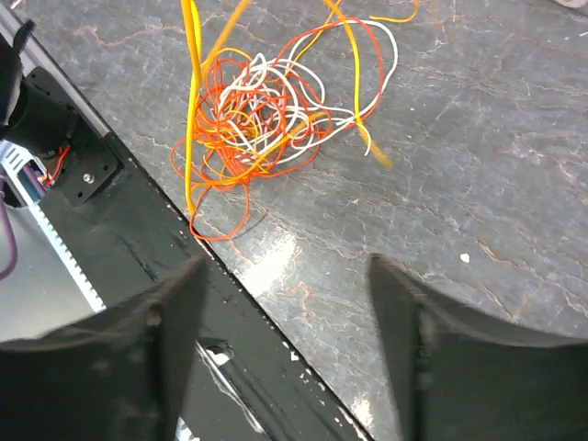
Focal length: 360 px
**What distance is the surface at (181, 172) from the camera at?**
36.4 cm

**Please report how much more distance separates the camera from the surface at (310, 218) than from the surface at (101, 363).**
25.3 cm

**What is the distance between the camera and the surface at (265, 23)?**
37.6 cm

